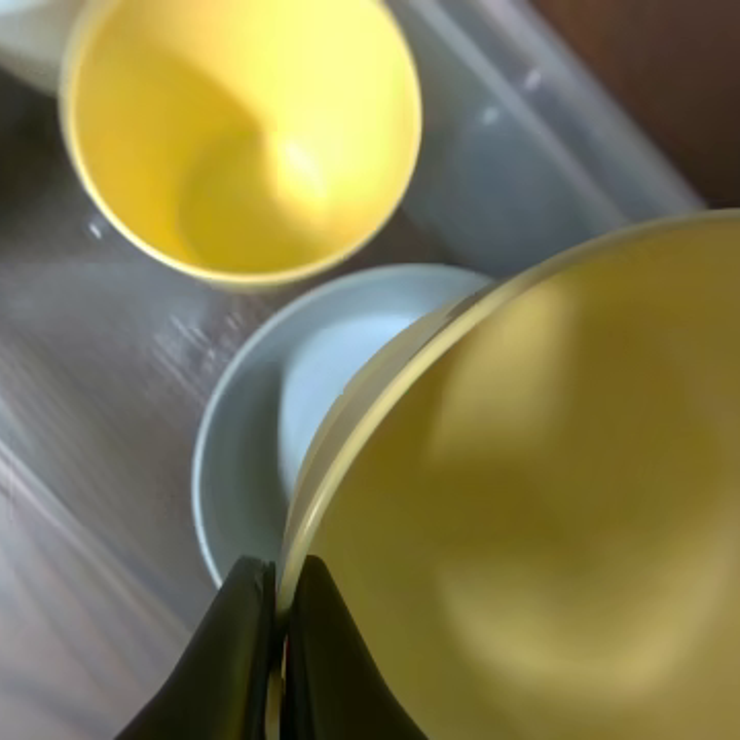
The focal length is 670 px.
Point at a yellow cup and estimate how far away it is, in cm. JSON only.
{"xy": [243, 124], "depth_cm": 21.1}
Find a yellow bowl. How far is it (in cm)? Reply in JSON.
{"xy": [613, 510], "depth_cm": 13.5}
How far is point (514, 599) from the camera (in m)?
0.136
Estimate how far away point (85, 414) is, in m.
0.232
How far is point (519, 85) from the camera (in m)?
0.234
